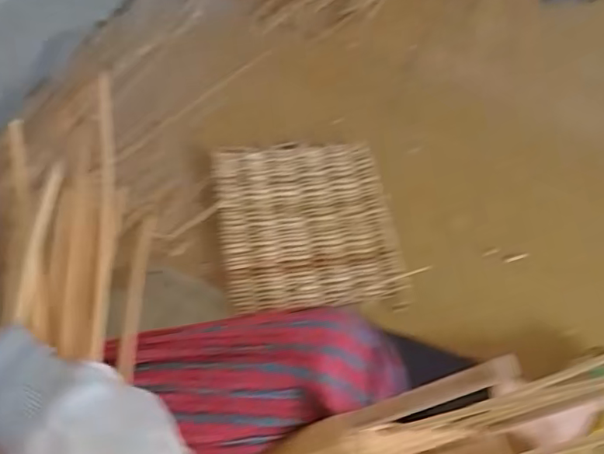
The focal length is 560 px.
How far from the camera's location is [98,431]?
28.4 centimetres

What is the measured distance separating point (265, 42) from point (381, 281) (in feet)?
1.939

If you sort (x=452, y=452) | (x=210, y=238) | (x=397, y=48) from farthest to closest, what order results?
(x=397, y=48), (x=210, y=238), (x=452, y=452)

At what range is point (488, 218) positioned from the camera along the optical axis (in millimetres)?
957

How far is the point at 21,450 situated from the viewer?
27.4 cm

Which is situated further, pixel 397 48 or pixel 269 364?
pixel 397 48

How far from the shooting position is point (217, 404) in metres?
0.440

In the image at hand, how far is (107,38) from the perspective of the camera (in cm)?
110.0

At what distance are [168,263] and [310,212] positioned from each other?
0.250 m

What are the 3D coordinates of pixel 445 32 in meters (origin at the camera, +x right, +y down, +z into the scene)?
(0.291, -0.395, 1.130)

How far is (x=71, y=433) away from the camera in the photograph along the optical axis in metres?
0.279

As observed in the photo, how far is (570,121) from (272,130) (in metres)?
0.586

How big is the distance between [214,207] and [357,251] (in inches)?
9.70

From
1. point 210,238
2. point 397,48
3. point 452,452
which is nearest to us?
point 452,452

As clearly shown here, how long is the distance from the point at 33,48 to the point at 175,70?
0.868 ft

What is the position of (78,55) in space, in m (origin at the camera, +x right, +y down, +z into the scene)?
(-0.434, -0.331, 1.077)

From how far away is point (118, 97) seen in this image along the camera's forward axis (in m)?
1.128

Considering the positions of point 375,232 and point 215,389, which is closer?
point 215,389

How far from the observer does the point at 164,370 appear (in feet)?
1.462

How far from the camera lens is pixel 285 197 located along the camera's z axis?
0.953 m

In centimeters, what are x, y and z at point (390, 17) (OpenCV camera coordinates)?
(18.1, -43.0, 114.4)

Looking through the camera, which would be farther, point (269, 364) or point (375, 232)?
point (375, 232)

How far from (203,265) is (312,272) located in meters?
0.175
